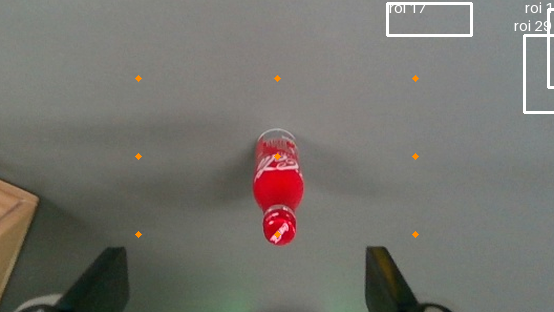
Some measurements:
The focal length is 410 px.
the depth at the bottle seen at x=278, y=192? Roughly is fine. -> The depth is 36 cm.
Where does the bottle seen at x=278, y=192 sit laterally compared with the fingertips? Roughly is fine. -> 2 cm right.
